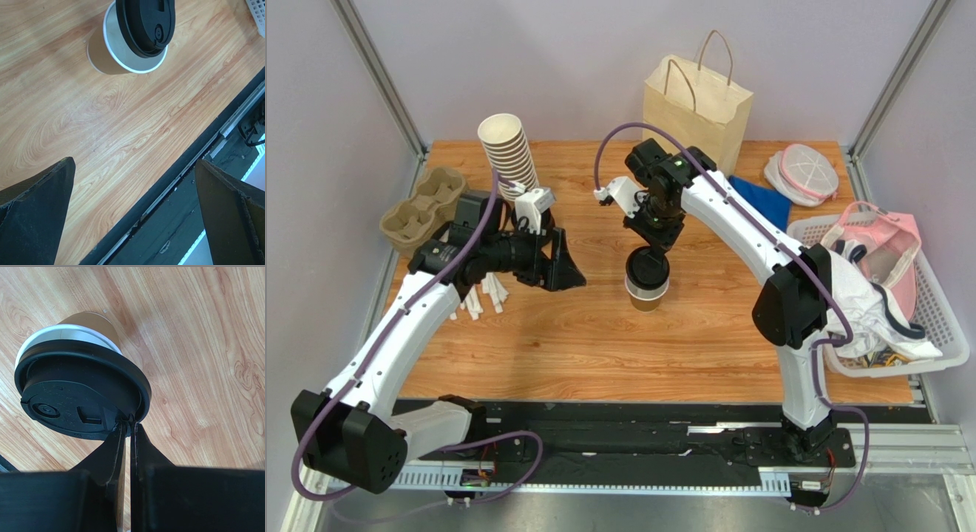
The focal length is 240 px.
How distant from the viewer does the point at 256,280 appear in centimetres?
23.0

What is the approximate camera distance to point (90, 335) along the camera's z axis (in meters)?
0.16

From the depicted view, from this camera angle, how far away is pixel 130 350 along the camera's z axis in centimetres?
26.8

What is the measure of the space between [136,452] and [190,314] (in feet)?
0.65

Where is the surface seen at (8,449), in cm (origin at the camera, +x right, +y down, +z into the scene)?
(-18.8, 7.6, 35.2)

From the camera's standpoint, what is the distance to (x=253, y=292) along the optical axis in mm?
236

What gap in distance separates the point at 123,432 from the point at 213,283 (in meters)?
0.19

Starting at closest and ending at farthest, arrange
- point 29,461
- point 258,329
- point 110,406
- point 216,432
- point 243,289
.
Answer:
1. point 110,406
2. point 243,289
3. point 258,329
4. point 216,432
5. point 29,461

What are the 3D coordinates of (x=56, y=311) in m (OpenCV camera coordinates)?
(-0.078, -0.091, 0.243)

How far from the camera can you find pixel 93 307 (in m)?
0.24

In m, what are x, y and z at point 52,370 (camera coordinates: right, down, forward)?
(-0.044, -0.016, 0.130)

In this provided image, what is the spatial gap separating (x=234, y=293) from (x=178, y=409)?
147mm

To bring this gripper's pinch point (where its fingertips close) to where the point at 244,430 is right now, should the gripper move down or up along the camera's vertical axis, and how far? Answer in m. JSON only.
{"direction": "down", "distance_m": 0.028}

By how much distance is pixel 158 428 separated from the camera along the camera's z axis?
33.4 centimetres

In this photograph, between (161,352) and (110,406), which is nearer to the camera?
(110,406)

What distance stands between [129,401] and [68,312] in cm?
15.1

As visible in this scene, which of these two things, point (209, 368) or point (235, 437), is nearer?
point (209, 368)

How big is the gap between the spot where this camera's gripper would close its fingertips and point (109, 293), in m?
0.15

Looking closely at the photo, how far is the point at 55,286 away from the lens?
229mm

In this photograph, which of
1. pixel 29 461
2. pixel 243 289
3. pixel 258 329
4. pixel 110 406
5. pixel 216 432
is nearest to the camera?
pixel 110 406

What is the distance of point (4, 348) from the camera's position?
0.26 m

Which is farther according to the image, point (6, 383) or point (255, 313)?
point (6, 383)

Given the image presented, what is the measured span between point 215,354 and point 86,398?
0.19 m

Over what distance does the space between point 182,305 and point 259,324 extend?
0.286ft

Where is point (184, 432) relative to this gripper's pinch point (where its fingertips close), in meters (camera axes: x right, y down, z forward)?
(0.077, 0.030, 0.188)

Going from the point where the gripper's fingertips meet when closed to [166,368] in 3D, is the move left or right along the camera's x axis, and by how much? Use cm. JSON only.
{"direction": "right", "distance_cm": 4.4}

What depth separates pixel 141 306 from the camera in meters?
0.24
